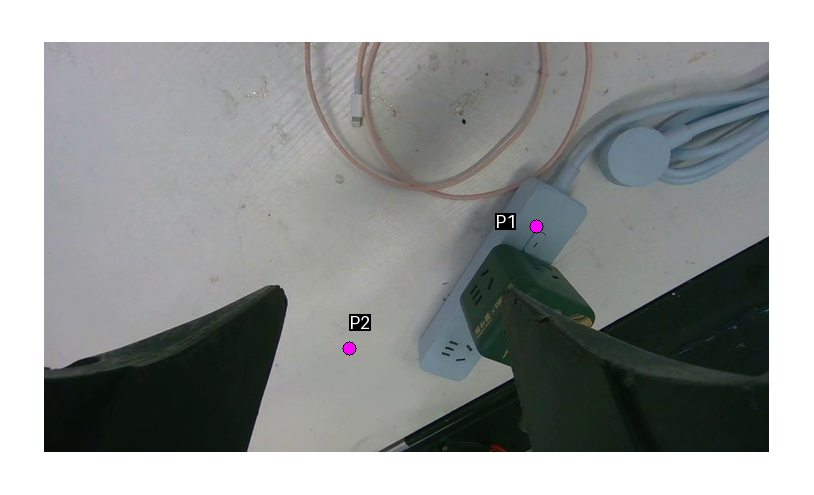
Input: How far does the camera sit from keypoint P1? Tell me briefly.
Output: Around 0.250 m.
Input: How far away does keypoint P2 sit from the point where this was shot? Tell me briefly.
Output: It's about 0.331 m away.
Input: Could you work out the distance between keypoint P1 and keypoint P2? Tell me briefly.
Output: Around 0.191 m.
